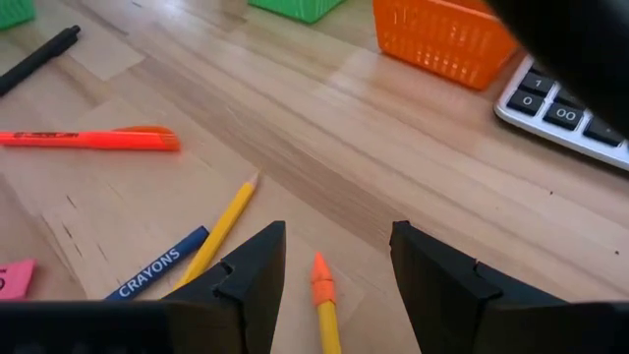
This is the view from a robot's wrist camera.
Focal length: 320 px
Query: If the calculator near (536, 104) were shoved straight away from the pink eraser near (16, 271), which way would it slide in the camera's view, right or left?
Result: right
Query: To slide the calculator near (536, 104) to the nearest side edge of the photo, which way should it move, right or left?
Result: right
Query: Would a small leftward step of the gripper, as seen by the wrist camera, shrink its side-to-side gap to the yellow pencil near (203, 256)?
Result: yes
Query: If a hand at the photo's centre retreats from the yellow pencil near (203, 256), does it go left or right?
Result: right
